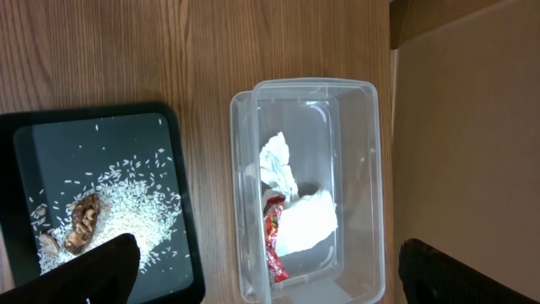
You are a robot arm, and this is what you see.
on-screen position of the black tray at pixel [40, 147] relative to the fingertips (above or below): above
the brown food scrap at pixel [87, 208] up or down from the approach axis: down
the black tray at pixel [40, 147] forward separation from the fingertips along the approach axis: 0.213 m
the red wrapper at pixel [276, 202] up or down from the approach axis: down
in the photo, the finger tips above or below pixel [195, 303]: above
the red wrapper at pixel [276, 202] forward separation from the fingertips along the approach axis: 0.240 m
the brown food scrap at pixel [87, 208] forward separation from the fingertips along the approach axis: 0.187 m
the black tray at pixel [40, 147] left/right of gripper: left
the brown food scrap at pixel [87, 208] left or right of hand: left
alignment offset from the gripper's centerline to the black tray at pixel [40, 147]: left 0.268 m / down 0.060 m
